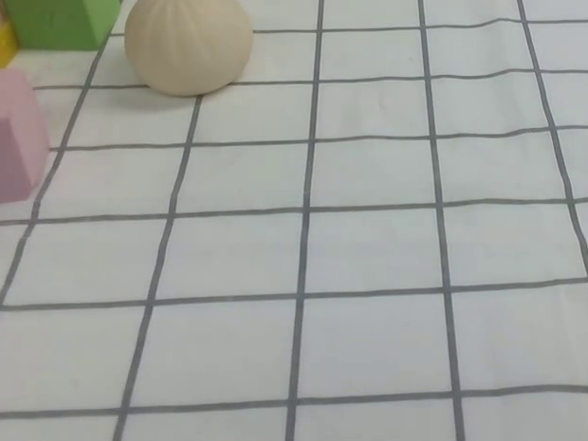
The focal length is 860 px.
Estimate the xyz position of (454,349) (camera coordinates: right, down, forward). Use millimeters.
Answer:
(49, 40, 261)

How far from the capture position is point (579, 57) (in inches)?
14.28

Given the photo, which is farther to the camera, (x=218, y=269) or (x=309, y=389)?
(x=218, y=269)

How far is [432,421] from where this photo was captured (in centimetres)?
24.5

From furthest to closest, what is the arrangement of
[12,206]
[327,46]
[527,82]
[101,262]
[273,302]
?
[327,46]
[527,82]
[12,206]
[101,262]
[273,302]

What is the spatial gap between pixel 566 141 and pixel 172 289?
15.8 cm

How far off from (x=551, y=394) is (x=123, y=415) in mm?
124

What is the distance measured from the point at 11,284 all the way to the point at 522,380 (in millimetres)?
170

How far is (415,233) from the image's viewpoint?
11.72 inches

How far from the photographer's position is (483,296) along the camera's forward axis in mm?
275

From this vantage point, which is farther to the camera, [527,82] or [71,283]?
[527,82]

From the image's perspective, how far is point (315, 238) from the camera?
0.990ft

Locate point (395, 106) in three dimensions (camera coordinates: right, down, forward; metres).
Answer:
(0.041, -0.047, 0.351)

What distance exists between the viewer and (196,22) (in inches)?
13.76

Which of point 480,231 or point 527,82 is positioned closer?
point 480,231

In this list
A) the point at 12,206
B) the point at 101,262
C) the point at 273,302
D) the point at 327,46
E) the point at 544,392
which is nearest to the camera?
the point at 544,392

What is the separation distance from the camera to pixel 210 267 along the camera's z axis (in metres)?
0.298

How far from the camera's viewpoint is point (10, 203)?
33.2 centimetres

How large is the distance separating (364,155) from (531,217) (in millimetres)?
70

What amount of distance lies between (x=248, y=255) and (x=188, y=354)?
0.043m

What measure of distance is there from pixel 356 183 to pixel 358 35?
0.101m

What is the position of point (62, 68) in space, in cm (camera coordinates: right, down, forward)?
(-9.9, -6.6, 39.2)

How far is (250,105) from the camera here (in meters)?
0.360
